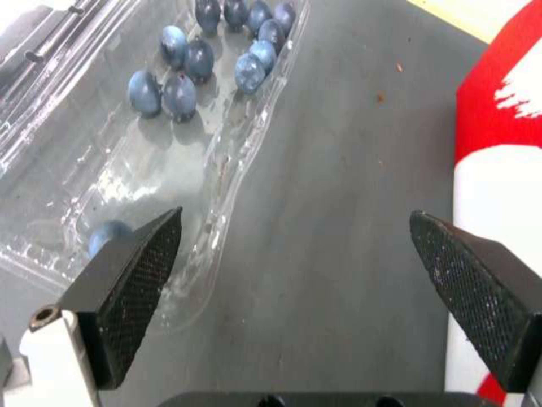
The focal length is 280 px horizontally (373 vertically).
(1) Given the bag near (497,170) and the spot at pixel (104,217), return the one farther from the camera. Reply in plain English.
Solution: Of the bag near (497,170) and the spot at pixel (104,217), the one farther from the camera is the spot at pixel (104,217).
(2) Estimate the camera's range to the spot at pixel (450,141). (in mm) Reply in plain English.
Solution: The spot at pixel (450,141) has a depth from the camera of 207 mm.
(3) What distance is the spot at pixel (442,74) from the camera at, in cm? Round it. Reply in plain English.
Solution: Measured from the camera, the spot at pixel (442,74) is 24 cm away.
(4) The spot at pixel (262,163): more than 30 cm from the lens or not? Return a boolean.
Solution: false
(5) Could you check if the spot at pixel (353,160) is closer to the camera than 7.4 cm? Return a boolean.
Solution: false
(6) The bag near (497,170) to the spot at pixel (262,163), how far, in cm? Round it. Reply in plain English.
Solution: Between the bag near (497,170) and the spot at pixel (262,163), the distance is 12 cm.
